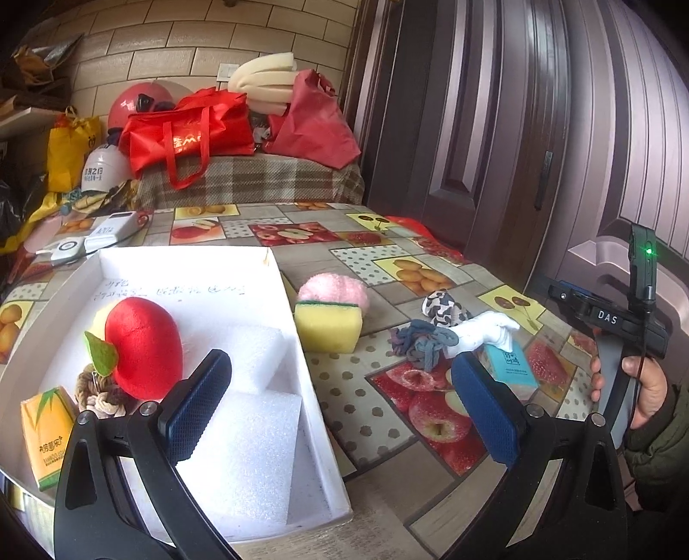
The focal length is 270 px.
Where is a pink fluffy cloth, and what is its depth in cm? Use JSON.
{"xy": [334, 289], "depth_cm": 24.4}
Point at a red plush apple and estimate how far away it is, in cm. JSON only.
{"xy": [144, 347], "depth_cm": 11.8}
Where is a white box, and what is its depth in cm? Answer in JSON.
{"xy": [290, 344], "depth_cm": 19.0}
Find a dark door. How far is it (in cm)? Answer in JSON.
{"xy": [495, 129], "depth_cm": 61.7}
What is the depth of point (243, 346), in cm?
16.8
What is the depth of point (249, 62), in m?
0.60
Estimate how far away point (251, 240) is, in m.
0.45
